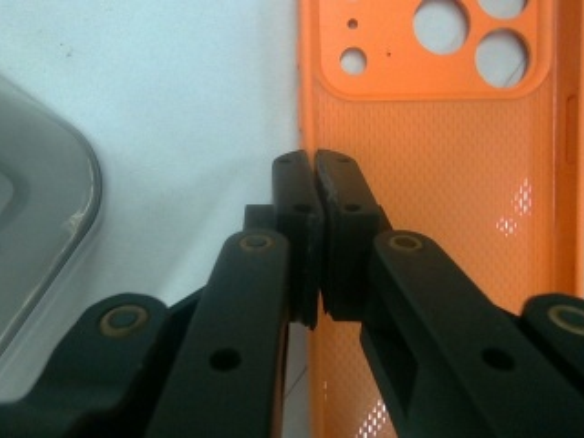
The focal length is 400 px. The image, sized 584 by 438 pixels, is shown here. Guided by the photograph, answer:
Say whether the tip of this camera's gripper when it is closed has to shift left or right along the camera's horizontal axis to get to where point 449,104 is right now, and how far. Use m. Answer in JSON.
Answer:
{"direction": "right", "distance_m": 0.039}

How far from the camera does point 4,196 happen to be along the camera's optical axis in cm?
10.3

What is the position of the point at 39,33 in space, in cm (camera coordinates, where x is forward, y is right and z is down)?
(10.4, -6.8, -5.0)

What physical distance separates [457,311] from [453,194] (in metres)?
0.06

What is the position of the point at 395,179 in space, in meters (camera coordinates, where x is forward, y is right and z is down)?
(0.105, 0.027, -0.010)

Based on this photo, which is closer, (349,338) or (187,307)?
(187,307)

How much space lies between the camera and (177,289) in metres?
0.11

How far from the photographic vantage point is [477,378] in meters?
0.05

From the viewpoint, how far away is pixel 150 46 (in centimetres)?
10.8

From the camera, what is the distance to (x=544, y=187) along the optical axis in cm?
10.6

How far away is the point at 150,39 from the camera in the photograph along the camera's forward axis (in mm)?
108

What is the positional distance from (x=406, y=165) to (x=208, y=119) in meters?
0.06

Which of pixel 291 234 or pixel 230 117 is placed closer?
pixel 291 234

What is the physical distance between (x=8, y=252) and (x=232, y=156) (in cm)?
6.6

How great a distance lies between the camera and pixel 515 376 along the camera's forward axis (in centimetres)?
4.7

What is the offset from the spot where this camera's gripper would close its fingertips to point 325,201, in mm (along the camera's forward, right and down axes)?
(-23, 5, 1)

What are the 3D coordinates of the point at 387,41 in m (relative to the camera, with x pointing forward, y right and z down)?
(0.111, 0.027, -0.050)

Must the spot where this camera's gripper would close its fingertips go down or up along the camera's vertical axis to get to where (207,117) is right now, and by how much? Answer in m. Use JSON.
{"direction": "up", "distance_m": 0.024}

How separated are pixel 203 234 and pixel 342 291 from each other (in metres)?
0.05

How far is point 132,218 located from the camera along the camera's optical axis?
10.9 cm

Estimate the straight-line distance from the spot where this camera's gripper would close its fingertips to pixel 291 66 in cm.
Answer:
3.9

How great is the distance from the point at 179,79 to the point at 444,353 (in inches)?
3.75

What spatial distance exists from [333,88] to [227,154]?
0.111 ft

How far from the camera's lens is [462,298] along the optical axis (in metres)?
0.06

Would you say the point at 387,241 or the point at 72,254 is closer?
the point at 387,241
